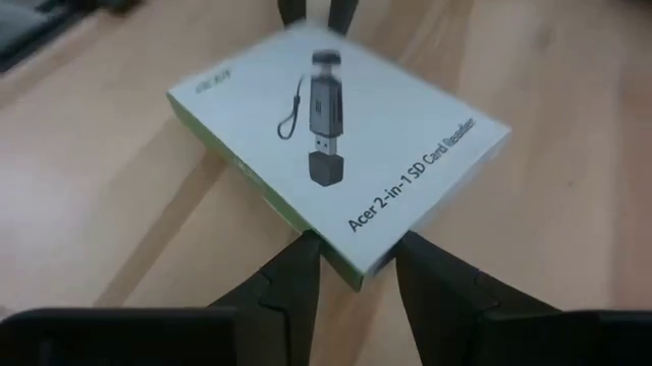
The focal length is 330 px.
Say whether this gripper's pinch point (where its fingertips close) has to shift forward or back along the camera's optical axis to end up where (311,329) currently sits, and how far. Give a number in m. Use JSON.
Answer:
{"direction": "back", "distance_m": 0.022}

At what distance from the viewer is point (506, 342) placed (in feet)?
0.168

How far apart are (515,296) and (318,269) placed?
0.049 metres

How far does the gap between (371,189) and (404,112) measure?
3.9cm

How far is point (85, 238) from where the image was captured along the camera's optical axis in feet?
0.475

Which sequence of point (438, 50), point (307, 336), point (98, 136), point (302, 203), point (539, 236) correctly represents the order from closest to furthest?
point (307, 336) → point (302, 203) → point (539, 236) → point (98, 136) → point (438, 50)

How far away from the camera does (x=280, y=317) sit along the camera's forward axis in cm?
5.5

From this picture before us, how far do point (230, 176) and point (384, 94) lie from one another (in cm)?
8.3

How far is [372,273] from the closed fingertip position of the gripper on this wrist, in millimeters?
13

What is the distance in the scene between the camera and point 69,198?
0.155m

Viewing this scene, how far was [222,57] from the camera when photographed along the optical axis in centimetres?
21.0

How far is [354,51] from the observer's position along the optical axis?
0.504 ft

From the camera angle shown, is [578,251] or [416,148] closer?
[416,148]

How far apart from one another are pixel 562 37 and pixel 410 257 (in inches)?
9.19

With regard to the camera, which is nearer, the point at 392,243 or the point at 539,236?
the point at 392,243

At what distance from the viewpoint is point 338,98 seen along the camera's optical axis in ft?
0.437

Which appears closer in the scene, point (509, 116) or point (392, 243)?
point (392, 243)

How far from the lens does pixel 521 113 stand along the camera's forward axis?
7.49 inches

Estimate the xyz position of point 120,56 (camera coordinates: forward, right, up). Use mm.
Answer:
(208, -131, 81)

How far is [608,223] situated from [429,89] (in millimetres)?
109

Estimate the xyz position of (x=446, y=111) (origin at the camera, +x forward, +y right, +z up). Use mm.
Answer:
(129, 47, 29)

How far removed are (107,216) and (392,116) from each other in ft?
0.441

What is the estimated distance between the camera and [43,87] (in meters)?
0.192

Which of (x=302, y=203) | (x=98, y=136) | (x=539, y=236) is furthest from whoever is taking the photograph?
(x=98, y=136)

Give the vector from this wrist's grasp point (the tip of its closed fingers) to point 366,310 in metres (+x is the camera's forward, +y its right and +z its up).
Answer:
(0.023, 0.005, -0.032)

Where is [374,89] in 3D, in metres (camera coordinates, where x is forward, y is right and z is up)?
(0.137, 0.020, 0.039)

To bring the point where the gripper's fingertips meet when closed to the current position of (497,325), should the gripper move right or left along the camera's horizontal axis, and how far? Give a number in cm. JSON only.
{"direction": "right", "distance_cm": 1.7}
